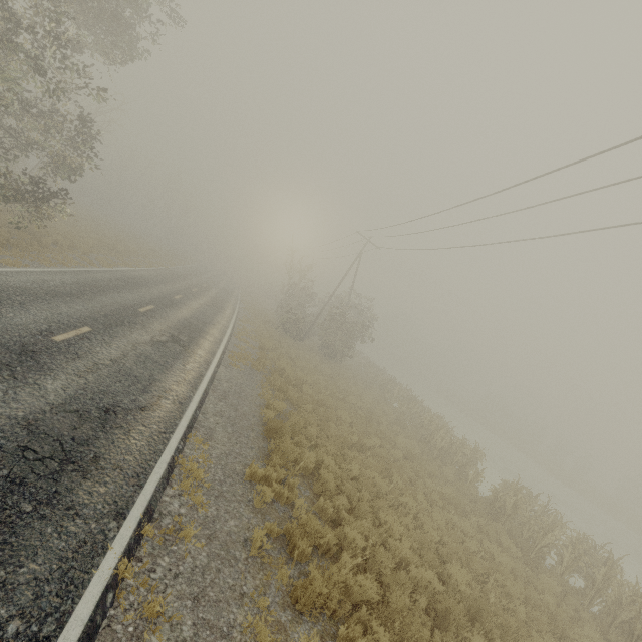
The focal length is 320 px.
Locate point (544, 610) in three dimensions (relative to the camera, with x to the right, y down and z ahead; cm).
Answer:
(579, 751, 833)

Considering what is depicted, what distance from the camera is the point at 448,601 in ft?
20.4

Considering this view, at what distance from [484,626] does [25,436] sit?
9162 millimetres

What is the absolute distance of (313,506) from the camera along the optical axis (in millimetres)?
7512

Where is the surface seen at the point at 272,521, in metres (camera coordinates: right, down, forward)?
(-0.97, 4.00, 6.42)

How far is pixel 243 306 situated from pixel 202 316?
15312mm

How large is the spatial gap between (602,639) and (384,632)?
7.60 metres

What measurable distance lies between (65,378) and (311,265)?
87.3 feet

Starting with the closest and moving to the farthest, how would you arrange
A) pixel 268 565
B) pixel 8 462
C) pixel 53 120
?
pixel 8 462 < pixel 268 565 < pixel 53 120

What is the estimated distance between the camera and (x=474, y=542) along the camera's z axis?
33.0 ft

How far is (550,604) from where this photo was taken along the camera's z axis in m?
8.44

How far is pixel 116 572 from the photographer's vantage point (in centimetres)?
396

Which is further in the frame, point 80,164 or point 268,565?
point 80,164

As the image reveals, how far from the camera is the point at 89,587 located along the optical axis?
3.64 m

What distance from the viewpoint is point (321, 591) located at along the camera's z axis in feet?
16.5

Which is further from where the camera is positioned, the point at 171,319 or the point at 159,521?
the point at 171,319

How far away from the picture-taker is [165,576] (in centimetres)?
433

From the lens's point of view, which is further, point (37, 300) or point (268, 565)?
point (37, 300)

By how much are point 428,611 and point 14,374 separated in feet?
31.0

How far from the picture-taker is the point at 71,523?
13.6ft

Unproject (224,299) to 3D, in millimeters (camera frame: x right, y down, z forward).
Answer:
(-8920, -1987, 29578)

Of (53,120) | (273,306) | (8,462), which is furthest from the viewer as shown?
(273,306)
